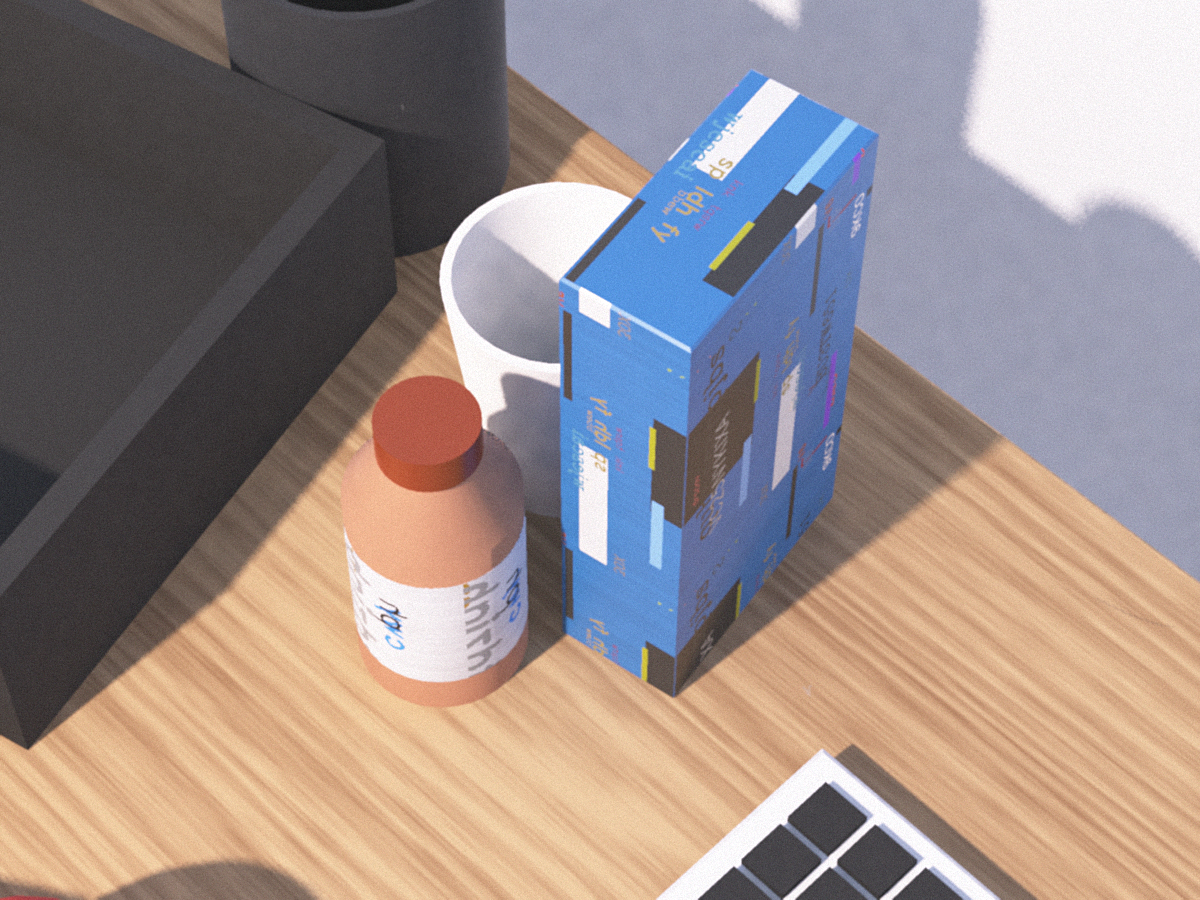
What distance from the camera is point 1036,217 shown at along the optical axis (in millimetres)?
1241

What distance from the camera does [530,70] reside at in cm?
149.2

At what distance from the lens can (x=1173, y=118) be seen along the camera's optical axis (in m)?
1.133

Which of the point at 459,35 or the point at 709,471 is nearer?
the point at 709,471

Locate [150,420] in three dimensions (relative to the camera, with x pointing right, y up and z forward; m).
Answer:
(-0.129, 0.008, 0.807)

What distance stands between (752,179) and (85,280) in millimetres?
286

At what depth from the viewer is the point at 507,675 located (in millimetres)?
841

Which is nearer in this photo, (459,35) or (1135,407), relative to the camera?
(459,35)

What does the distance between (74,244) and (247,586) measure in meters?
0.148

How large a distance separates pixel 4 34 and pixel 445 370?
0.182 m

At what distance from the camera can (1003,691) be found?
84.2 cm

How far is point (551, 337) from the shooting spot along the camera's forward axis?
0.883 meters

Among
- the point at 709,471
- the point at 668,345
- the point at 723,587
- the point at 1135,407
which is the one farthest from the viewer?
the point at 1135,407

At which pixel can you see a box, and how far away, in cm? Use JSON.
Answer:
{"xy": [708, 376], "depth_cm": 72.1}

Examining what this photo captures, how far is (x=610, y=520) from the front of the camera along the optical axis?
0.786 m

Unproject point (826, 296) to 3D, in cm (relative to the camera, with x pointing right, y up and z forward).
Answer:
(6.2, 4.2, 77.3)

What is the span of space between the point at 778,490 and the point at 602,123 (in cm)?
67.1

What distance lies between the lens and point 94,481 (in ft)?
2.603
